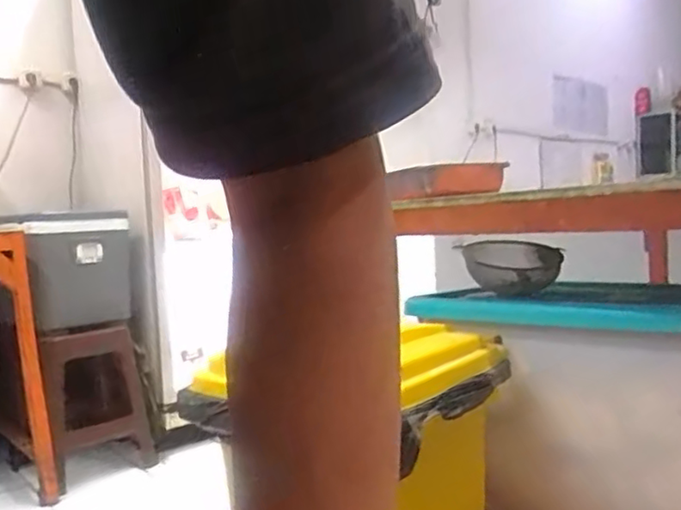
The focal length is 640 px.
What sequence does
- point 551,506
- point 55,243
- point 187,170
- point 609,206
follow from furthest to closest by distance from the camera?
point 55,243 > point 551,506 > point 609,206 > point 187,170

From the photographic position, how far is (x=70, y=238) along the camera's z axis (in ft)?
6.605

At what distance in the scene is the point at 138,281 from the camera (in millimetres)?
2147

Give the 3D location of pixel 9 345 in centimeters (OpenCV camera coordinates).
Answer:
(-104.3, 28.6, 201.9)

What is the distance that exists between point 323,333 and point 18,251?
5.839ft

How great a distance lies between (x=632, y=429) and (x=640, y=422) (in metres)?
0.022

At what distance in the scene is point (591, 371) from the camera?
3.702ft

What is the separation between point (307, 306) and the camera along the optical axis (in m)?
0.244

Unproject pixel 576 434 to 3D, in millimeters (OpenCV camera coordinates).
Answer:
(427, 326, 1157)

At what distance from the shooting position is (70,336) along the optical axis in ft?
6.673

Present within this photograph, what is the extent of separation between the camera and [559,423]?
118.6 centimetres

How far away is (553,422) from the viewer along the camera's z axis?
1197 mm

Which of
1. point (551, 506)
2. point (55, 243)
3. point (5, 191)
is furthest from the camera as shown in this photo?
point (5, 191)

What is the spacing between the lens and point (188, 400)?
1.003m

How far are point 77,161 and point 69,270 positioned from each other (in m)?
0.699

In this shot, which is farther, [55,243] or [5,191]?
[5,191]

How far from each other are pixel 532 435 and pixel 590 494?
0.479 feet

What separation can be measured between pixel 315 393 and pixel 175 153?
0.104 meters

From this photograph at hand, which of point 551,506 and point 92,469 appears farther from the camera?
point 92,469

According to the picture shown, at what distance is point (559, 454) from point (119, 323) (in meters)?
1.456

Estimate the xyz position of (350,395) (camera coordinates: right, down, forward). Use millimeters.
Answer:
(4, 53, 243)

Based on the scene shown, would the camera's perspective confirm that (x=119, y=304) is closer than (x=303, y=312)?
No

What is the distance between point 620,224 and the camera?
1009 mm
